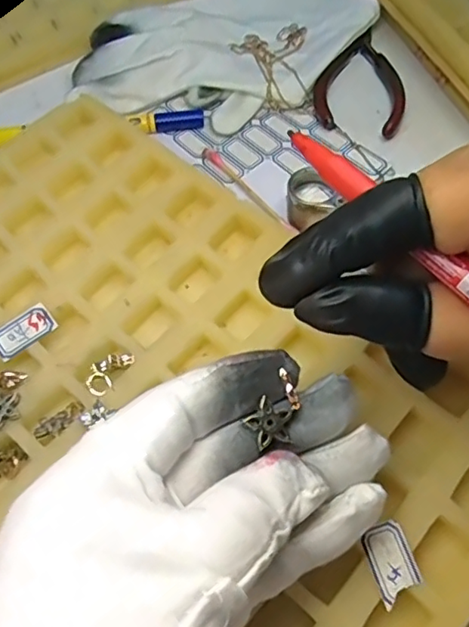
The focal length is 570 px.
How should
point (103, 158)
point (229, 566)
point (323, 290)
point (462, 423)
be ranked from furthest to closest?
point (103, 158), point (462, 423), point (323, 290), point (229, 566)

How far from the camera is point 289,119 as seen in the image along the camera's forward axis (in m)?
0.30

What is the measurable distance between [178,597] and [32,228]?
179 mm

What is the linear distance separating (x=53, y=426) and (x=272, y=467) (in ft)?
0.30

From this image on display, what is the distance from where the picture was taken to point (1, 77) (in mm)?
322

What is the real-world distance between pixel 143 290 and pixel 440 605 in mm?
150

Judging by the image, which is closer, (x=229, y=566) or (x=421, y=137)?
(x=229, y=566)

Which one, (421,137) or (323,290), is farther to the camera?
(421,137)

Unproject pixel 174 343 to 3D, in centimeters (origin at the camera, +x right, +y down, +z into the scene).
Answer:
(-2.4, 1.2, 22.3)

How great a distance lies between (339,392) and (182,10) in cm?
26.3

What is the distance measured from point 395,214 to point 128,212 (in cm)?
14.1

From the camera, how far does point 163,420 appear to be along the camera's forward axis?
152 mm

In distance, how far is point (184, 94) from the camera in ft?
1.02

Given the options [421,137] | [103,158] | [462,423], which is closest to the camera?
[462,423]

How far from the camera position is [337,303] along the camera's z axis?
0.15 metres

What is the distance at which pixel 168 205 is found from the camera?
0.817 ft

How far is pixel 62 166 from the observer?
10.35 inches

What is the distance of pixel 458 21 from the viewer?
290 millimetres

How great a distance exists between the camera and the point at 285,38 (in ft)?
1.10

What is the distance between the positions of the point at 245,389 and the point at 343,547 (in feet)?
0.17

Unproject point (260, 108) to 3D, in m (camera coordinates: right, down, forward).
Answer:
(0.014, -0.111, 0.306)

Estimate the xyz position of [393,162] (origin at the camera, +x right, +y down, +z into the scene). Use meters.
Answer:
(0.081, -0.077, 0.287)
